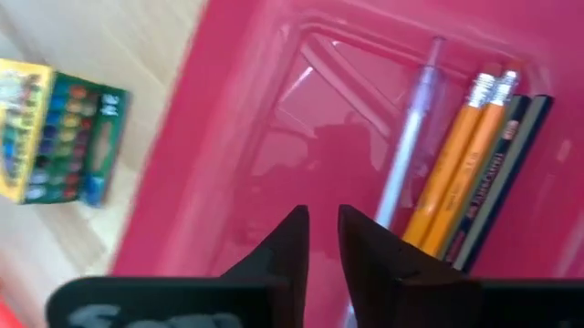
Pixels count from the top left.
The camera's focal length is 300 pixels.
Forward gap along the approach axis between gripper tips and the pen located at [411, 137] (centimetres)?
Answer:
3cm.
How much do the fingers need to go left or right to get in line with the pen located at [411, 137] (centimetres)?
Answer:
Right by 4cm.
In the wrist camera, up or down from the end effector centerline, how far is the pen located at [411, 137] (centimetres)?
Answer:
Up by 2cm.
